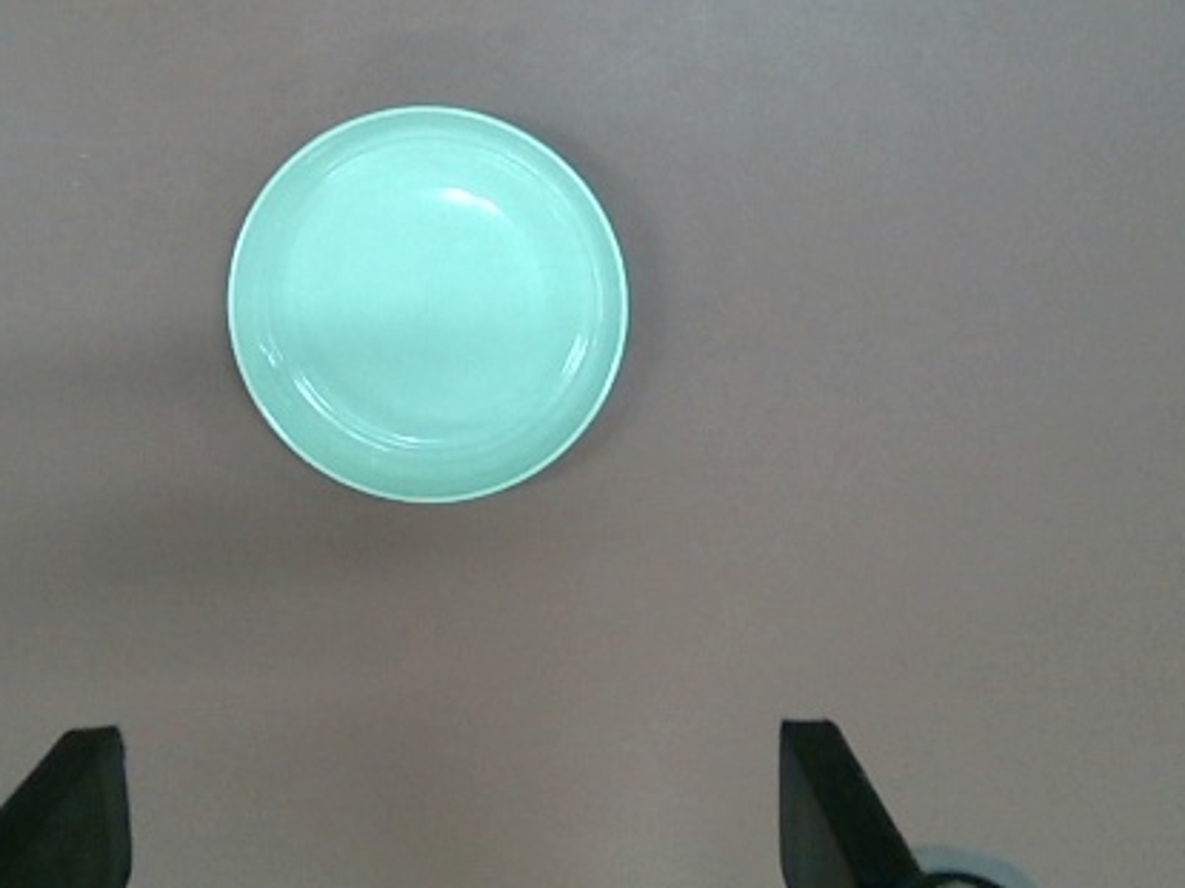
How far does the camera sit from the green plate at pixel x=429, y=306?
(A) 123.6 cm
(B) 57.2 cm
(B) 57.2 cm
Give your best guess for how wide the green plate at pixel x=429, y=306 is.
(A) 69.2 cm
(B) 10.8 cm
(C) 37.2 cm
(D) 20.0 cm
(D) 20.0 cm
